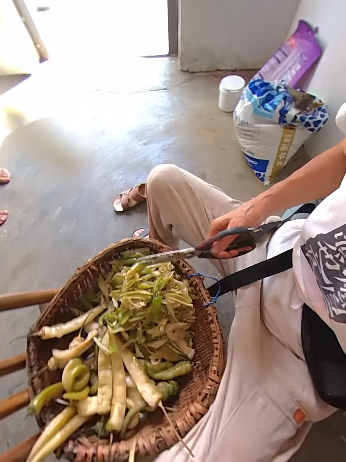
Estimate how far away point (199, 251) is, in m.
0.346
